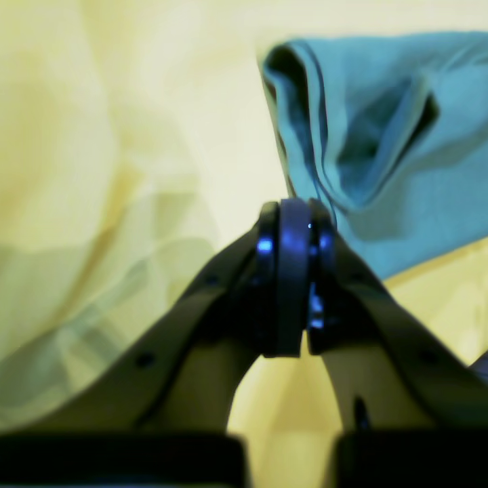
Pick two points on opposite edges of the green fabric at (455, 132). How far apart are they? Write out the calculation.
Real size ≈ 14.6 cm
Edge pixels: (451, 32), (461, 246)
Apparent size = √((461 − 451)² + (246 − 32)²) = 214 px
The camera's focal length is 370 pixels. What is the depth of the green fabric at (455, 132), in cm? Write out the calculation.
Distance from the camera = focal length × real size / apparent size = 370 × 14.6 / 214 = 25.2 cm
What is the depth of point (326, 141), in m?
0.18
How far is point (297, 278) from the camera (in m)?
0.09
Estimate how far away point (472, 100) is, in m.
0.25
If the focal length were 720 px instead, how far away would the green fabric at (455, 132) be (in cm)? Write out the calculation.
Distance from the camera = focal length × real size / apparent size = 720 × 14.6 / 214 = 49.1 cm
